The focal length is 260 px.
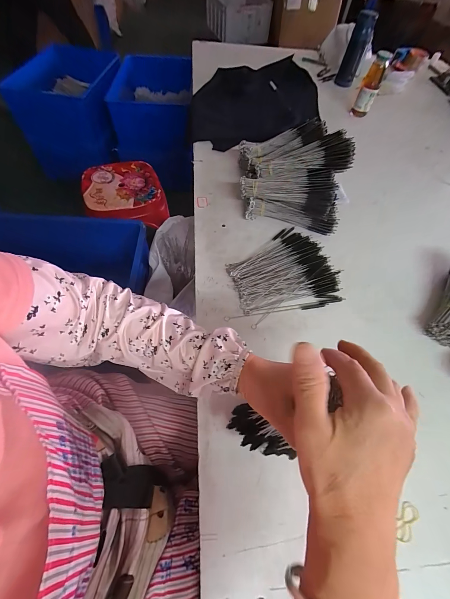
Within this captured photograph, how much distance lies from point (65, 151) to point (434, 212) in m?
1.844

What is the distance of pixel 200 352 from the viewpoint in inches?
11.30

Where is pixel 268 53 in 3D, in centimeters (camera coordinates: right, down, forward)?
(18.8, -105.6, 112.8)

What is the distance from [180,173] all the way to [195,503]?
1.575m

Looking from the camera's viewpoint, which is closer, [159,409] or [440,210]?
[159,409]

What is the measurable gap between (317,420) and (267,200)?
51.8cm

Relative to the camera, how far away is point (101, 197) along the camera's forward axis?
0.922 meters

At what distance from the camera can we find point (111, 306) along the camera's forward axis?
0.978 feet

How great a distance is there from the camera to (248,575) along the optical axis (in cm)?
30.4

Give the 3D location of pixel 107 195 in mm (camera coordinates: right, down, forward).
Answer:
(-418, -369, 931)

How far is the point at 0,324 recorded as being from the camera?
0.717ft

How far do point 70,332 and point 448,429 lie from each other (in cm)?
54.3

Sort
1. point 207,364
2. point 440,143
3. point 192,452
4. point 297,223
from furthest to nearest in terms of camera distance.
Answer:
point 440,143
point 297,223
point 192,452
point 207,364

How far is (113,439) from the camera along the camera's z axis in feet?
1.193

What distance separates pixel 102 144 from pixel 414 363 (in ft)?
5.773

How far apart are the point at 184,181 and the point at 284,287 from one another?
132.6 centimetres

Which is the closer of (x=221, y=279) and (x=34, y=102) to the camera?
(x=221, y=279)

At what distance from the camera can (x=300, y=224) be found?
1.951 feet

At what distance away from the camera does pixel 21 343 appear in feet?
0.834

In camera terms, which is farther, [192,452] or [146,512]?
[192,452]

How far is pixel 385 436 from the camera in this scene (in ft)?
0.510

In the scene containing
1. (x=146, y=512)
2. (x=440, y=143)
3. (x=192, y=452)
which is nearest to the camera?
(x=146, y=512)

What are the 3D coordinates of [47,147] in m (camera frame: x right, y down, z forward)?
(-1.053, -0.903, 1.563)
